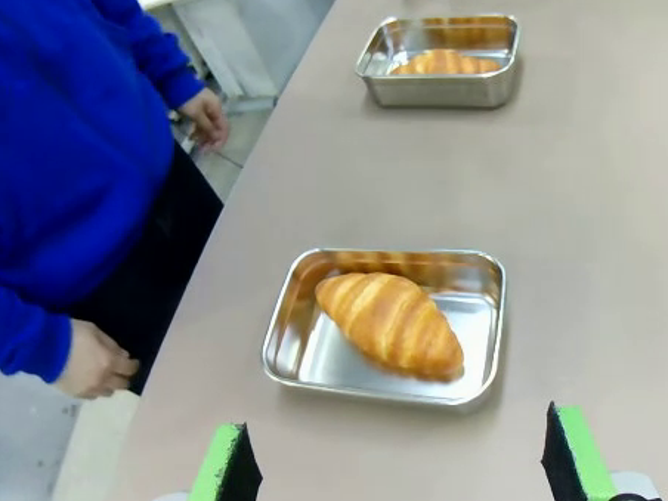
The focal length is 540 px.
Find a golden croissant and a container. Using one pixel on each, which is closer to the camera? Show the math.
Golden croissant: pixel (382, 311), depth ≈ 42.3 cm
Container: pixel (484, 34), depth ≈ 61.6 cm
Comparison: 42.3 < 61.6
Closer to the camera: golden croissant
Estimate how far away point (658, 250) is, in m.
0.437
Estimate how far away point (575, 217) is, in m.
0.477
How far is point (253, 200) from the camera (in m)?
0.595
